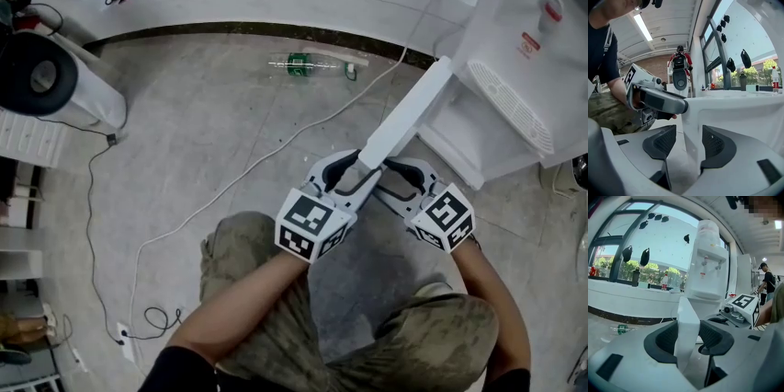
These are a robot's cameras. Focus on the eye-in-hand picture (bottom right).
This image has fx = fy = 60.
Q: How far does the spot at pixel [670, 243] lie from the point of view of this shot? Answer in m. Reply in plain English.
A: The spot at pixel [670, 243] is at a depth of 0.798 m.
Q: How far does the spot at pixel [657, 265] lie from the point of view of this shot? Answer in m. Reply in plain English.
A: The spot at pixel [657, 265] is at a depth of 0.785 m.
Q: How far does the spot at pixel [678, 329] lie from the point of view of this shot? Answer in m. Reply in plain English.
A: The spot at pixel [678, 329] is at a depth of 0.092 m.
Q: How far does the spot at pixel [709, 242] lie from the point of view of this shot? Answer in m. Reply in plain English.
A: The spot at pixel [709, 242] is at a depth of 0.331 m.
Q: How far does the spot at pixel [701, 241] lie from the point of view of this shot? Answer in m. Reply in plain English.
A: The spot at pixel [701, 241] is at a depth of 0.328 m.
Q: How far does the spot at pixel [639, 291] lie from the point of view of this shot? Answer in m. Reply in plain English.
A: The spot at pixel [639, 291] is at a depth of 0.463 m.
